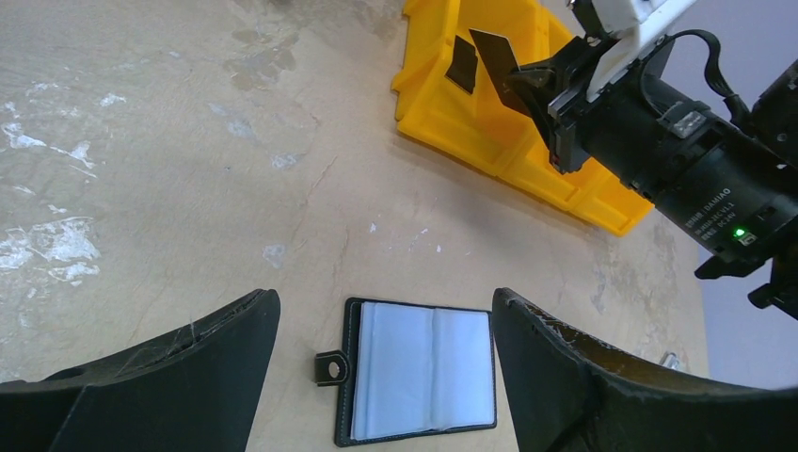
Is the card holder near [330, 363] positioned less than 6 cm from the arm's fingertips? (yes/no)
No

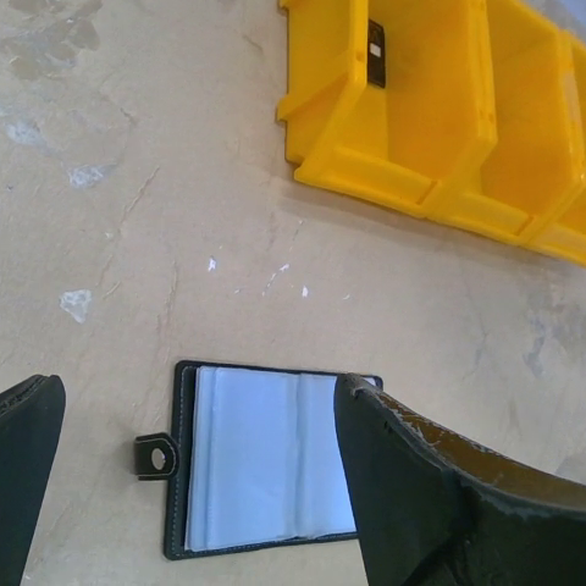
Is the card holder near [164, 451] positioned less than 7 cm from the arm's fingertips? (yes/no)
No

